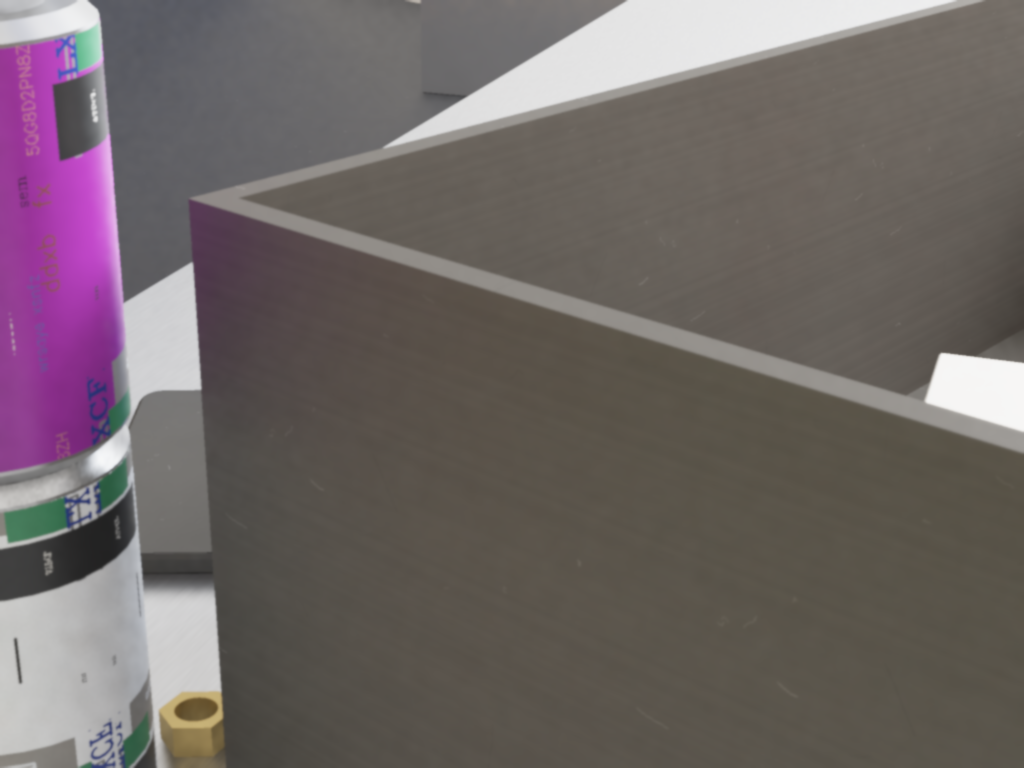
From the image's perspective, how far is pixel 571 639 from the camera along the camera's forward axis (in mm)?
378

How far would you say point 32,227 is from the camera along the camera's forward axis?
1.279ft

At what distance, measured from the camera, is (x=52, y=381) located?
1.329ft

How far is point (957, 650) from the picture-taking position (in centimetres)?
31.0

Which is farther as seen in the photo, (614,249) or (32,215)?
(614,249)

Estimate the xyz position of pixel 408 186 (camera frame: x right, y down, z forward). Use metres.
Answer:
(-0.029, -0.055, 0.472)

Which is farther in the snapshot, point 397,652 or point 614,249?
point 614,249

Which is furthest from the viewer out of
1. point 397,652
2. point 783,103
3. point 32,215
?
point 783,103

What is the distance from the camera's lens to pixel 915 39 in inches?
26.28

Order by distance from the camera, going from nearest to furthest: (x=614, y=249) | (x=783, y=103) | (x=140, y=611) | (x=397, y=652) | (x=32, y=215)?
(x=32, y=215)
(x=397, y=652)
(x=140, y=611)
(x=614, y=249)
(x=783, y=103)

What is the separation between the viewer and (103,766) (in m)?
0.450

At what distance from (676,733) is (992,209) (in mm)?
462

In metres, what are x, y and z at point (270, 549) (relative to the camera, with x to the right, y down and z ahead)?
(-0.063, 0.043, 0.445)

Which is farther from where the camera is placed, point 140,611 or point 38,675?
point 140,611

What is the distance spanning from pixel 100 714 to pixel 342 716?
0.063 metres

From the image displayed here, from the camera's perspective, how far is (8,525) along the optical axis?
1.346 ft

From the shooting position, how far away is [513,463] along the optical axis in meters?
0.374

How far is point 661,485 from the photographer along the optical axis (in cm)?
34.7

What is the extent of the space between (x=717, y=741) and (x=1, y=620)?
0.180 m

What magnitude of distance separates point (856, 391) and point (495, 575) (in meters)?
0.109

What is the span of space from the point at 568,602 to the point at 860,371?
1.181 ft

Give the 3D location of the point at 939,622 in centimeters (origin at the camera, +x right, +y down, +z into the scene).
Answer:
(7.8, 4.3, 31.1)
